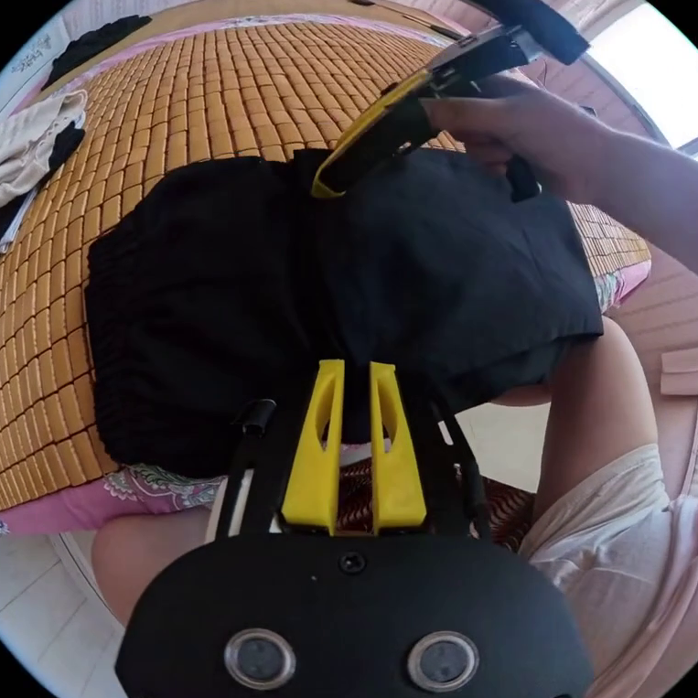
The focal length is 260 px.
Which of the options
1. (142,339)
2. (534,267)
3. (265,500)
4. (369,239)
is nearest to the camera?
(265,500)

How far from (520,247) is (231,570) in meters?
0.352

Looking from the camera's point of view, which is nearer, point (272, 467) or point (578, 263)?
point (272, 467)

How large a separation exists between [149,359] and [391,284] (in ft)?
0.549

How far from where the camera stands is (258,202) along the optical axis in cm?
15.8

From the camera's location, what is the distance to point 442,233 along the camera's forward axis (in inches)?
8.27

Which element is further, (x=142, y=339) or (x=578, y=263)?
(x=578, y=263)

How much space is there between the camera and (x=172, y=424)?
0.398 ft

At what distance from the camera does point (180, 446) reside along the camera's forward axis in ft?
0.405

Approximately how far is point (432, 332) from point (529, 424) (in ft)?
3.625

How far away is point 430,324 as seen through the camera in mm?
194

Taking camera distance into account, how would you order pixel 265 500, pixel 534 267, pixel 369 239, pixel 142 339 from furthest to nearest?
pixel 534 267, pixel 369 239, pixel 142 339, pixel 265 500

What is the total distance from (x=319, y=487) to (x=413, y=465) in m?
0.028

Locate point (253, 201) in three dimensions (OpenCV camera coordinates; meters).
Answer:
(-0.067, -0.102, 0.156)

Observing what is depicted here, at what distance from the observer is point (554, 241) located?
0.282 metres

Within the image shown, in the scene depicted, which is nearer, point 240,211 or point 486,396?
point 240,211

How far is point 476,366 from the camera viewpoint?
207 mm

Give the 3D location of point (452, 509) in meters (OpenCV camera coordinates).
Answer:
(0.027, 0.043, 0.058)

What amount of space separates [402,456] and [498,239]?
0.266 meters

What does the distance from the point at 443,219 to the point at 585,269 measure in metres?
0.324

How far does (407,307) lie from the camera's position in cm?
19.2

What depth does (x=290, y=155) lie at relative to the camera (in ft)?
0.741

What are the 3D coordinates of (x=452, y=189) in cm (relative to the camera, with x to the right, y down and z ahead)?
(10.6, -16.9, 22.8)
